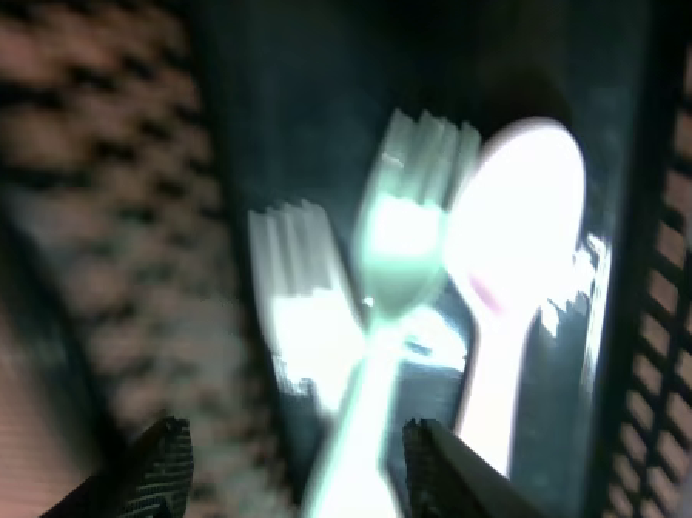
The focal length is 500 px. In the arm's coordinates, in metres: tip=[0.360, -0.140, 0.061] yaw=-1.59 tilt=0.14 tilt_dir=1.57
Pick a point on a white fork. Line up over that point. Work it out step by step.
White fork: pixel (307, 312)
Spot straight below the gripper: (319, 280)
Offset right in the picture ≈ -0.004 m
Offset up in the picture ≈ -0.012 m
Picture right, in the arm's axes = (cos(yaw), sin(yaw)) = (cos(-1.59), sin(-1.59)) = (-0.019, -1.000)
Picture up, in the arm's axes = (-sin(yaw), cos(yaw)) = (1.000, -0.019)
Move = offset right × picture right + offset up × picture up = -0.004 × (-0.019, -1.000) + (-0.012) × (1.000, -0.019) = (-0.012, 0.004) m
Goal = tip + move = (0.360, -0.140) + (-0.012, 0.004) = (0.348, -0.136) m
Length of the move = √((-0.012)² + 0.004²) = 0.013 m
Lined up already (within 0.02 m)? 0.013 < 0.02, so yes
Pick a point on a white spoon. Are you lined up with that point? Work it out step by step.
White spoon: pixel (515, 215)
Spot straight below the gripper: (319, 280)
Offset right in the picture ≈ 0.051 m
Offset up in the picture ≈ 0.027 m
Picture right, in the arm's axes = (cos(yaw), sin(yaw)) = (cos(-1.59), sin(-1.59)) = (-0.019, -1.000)
Picture up, in the arm's axes = (-sin(yaw), cos(yaw)) = (1.000, -0.019)
Move = offset right × picture right + offset up × picture up = 0.051 × (-0.019, -1.000) + 0.027 × (1.000, -0.019) = (0.026, -0.052) m
Goal = tip + move = (0.360, -0.140) + (0.026, -0.052) = (0.386, -0.192) m
Length of the move = √(0.026² + (-0.052)²) = 0.058 m
Lined up (within 0.02 m)? 0.058 ≥ 0.02, so no
